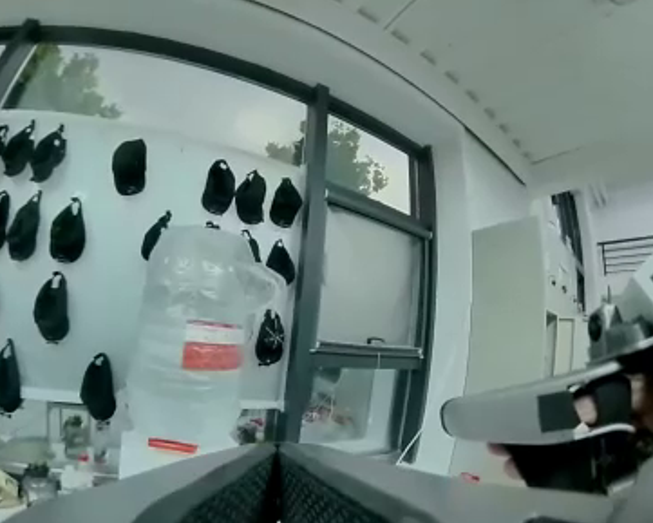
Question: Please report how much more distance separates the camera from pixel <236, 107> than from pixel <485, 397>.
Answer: about 119.0 cm

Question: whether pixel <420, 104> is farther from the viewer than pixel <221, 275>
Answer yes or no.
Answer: yes

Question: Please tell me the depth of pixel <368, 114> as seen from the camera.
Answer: about 179.2 cm

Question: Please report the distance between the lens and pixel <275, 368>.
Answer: about 118.9 cm

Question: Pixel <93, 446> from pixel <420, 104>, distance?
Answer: about 255.5 cm

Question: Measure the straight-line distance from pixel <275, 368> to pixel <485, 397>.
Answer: about 117.3 cm

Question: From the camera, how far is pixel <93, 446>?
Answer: about 73.6 cm

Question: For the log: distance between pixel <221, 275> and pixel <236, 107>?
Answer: about 119.4 cm

